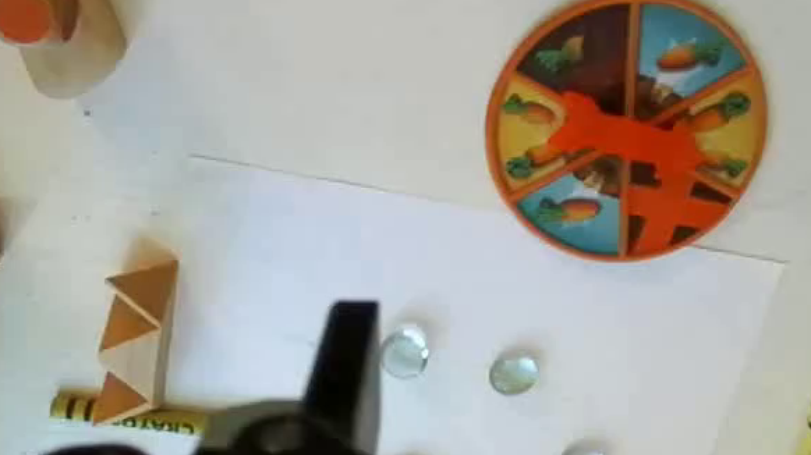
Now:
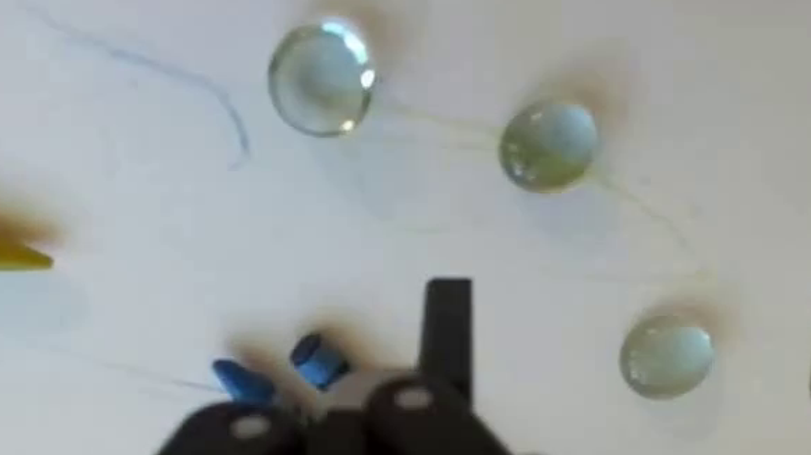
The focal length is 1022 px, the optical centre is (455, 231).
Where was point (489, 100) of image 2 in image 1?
[483, 355]
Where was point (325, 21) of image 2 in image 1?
[404, 329]
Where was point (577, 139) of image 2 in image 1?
[526, 372]
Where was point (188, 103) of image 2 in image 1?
hidden
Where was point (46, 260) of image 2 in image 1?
hidden
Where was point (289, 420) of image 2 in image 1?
on the gripper
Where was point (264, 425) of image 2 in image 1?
on the gripper
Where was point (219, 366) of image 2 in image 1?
out of view
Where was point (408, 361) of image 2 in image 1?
out of view
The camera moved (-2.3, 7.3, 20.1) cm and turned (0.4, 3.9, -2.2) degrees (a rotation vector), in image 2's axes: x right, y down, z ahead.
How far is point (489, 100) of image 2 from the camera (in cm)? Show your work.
Same point in image 1: (483, 355)
Lens distortion: small
Without the rotation = (483, 355) rotated by (-0.4, -3.9, 2.2) degrees = (408, 362)
Disparity in y = 362 − 100 = 262 px
Pixels from centre = 362 − 231 = 131 px
Depth = (focal length × move down − pixels from centre × move ahead) / disparity = (1022 × 7.3 − 131 × 20.1) / 262 = (7460.6 − 2633.1) / 262 = 4827.5 / 262 = 18.4 cm
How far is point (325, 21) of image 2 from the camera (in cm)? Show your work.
Same point in image 1: (404, 329)
Lens distortion: small
Without the rotation = (404, 329) rotated by (-0.4, -3.9, 2.2) degrees = (330, 333)
Disparity in y = 333 − 21 = 312 px
Pixels from centre = 333 − 231 = 102 px
Depth = (focal length × move down − pixels from centre × move ahead) / disparity = (1022 × 7.3 − 102 × 20.1) / 312 = (7460.6 − 2050.2) / 312 = 5410.4 / 312 = 17.3 cm
